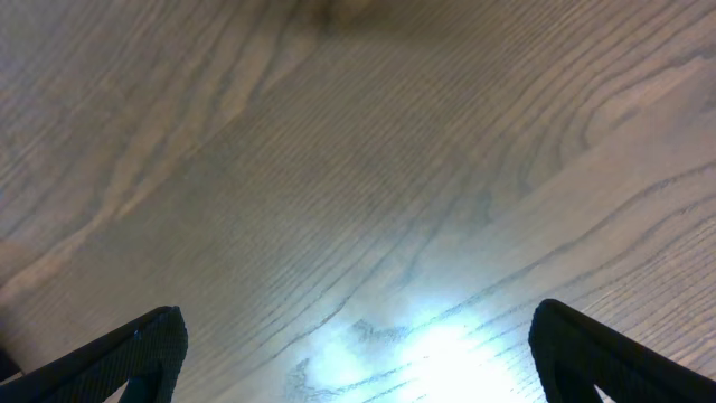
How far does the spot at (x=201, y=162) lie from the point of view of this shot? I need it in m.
~0.275 metres
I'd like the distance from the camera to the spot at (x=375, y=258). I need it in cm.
~27.6 centimetres
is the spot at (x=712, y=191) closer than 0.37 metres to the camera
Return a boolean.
true
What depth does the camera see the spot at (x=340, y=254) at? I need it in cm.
~27.8 centimetres
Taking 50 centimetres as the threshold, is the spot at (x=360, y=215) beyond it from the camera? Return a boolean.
false
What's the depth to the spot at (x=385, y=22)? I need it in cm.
~25.5 centimetres
